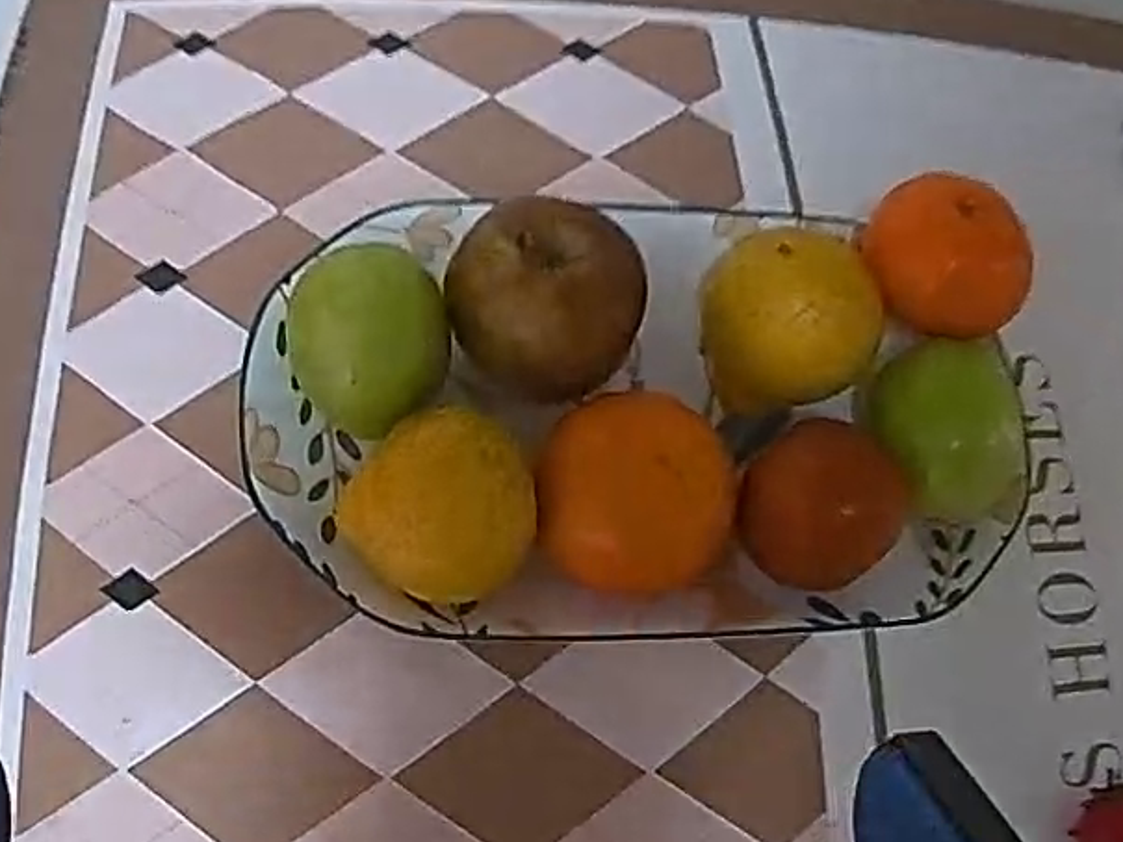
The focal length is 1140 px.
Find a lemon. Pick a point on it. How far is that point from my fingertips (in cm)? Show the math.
Where the fingertips would meet: at (422, 717), depth: about 13.1 cm
Lemon: at (442, 512), depth: about 32.3 cm
Ahead = object depth - fingertip depth = 32.3 - 13.1 = 19.2 cm
Right of the fingertips: about 0.5 cm
Down from the fingertips: about -0.9 cm
Total distance = sqrt(ahead^2 + right^2 + down^2) = sqrt(19.2^2 + 0.5^2 + (-0.9)^2) = 19.2 cm
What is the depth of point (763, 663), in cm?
36.9
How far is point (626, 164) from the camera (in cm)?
45.4
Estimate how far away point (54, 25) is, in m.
0.475
